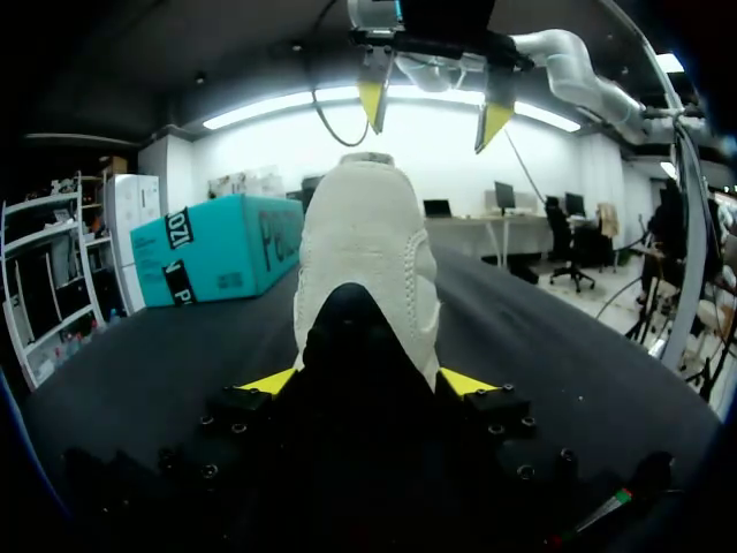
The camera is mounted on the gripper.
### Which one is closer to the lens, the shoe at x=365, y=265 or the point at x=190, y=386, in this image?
the shoe at x=365, y=265

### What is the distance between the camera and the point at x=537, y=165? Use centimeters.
291.0 centimeters

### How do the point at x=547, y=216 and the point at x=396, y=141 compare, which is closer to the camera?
the point at x=547, y=216

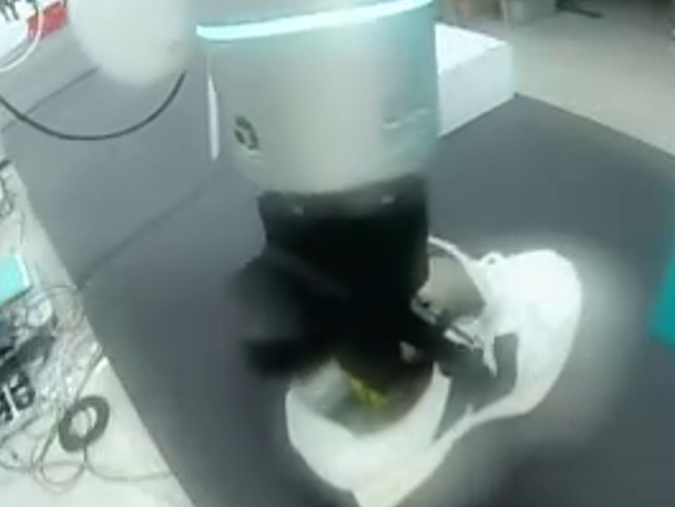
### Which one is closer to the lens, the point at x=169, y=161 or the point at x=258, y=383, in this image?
the point at x=258, y=383

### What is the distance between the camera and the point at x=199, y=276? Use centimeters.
62.4 centimeters

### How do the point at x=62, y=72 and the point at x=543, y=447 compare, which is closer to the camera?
the point at x=543, y=447

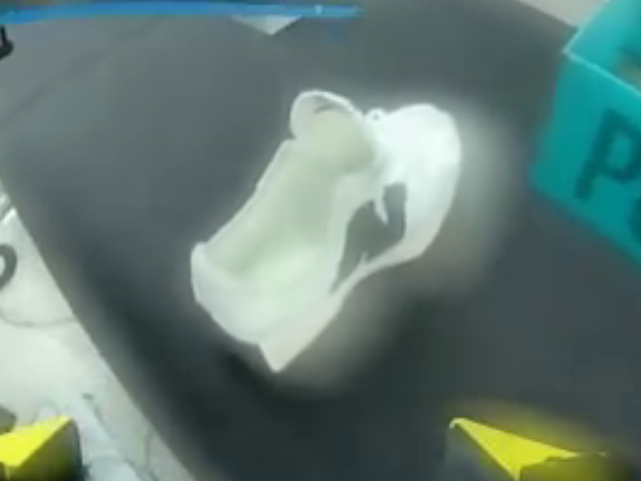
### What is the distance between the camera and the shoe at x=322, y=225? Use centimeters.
36.2 centimeters

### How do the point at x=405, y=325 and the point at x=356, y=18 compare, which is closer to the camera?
the point at x=405, y=325

